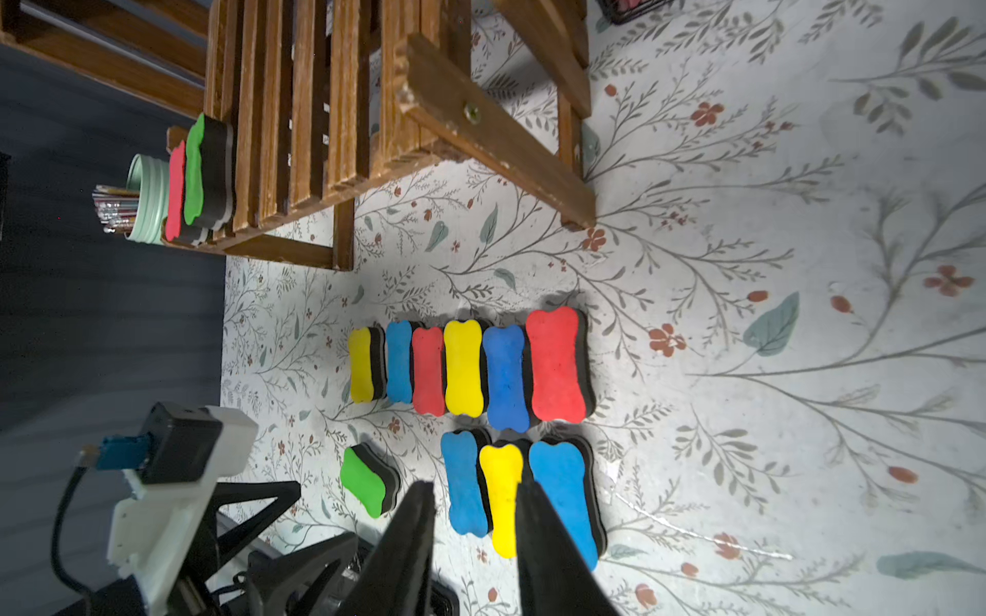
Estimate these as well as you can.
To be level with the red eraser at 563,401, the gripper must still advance 114mm.
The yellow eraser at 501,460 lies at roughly 250mm from the camera.
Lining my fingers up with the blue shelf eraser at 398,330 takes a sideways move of 77mm to the left.
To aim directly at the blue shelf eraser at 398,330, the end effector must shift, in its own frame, down.
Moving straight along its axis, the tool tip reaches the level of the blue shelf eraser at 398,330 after 220mm.
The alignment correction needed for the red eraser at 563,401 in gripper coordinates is 55mm to the right and 68mm down.
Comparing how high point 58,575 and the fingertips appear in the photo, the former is lower.
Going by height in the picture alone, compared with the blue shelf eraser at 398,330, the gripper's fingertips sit lower.
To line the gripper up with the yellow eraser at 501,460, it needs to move 16mm to the right.
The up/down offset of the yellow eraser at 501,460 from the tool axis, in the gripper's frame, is 120mm down.
